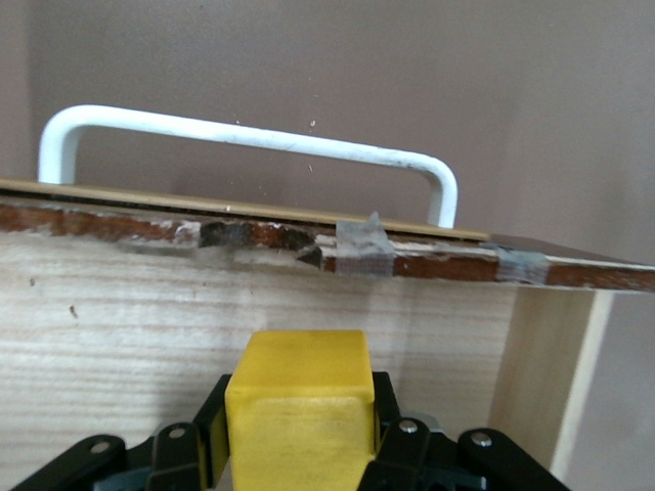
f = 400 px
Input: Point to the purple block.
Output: not visible
Input: In this image, is the handle located at (246, 138) over 6.3 centimetres away from the camera?
Output: yes
Input: Locate the block with one point.
Output: (298, 408)
